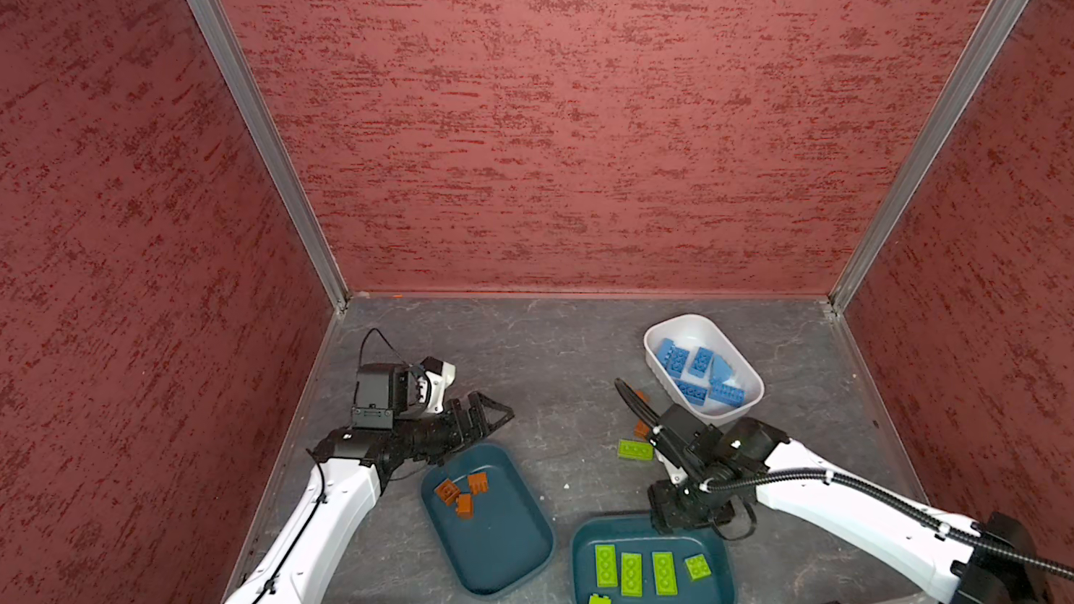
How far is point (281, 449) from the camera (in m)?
1.031
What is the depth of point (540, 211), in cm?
109.7
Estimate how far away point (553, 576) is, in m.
0.836
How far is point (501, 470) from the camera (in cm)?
93.8
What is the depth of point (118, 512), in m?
0.656
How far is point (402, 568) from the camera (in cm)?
84.5
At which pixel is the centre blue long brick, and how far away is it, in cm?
(699, 365), 109.9 cm
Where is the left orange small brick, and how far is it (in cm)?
(449, 493), 90.4 cm
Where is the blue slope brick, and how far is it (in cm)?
(720, 370), 110.9 cm
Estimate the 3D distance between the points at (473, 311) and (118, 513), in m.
0.724
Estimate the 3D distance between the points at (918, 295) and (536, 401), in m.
0.780
